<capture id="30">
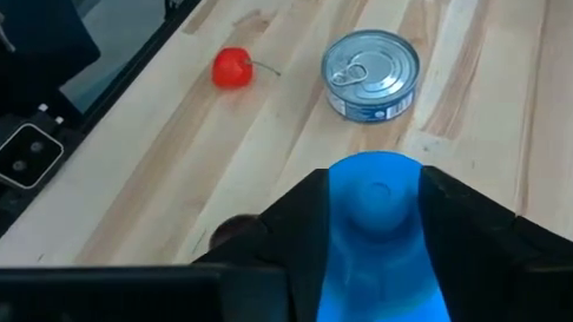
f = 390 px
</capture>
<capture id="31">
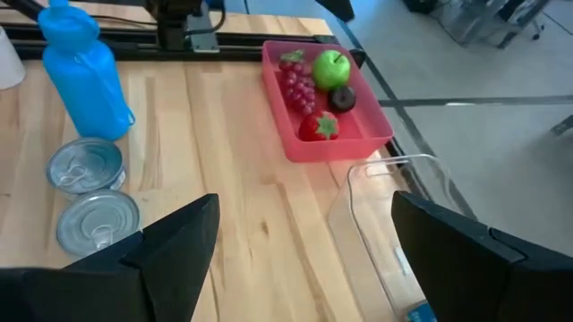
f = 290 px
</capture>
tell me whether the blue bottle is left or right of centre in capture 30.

Right.

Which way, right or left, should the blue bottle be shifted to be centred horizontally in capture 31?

Right.

